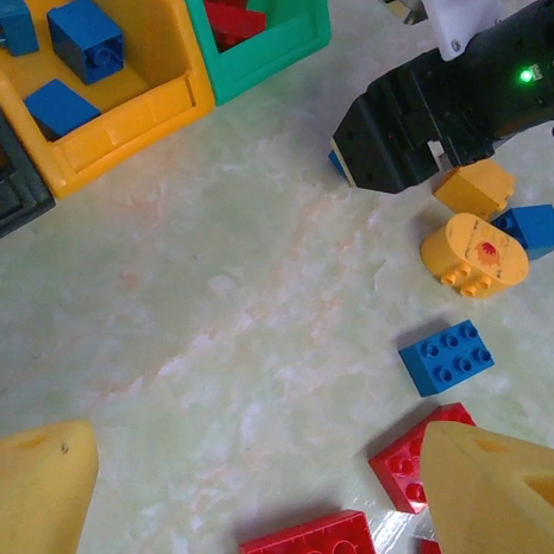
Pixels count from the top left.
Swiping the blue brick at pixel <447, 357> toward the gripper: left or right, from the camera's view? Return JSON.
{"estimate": "left"}
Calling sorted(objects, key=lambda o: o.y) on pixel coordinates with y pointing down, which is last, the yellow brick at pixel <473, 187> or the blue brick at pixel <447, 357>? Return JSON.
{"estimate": "the blue brick"}
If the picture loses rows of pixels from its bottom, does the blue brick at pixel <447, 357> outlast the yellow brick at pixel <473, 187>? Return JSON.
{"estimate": "no"}
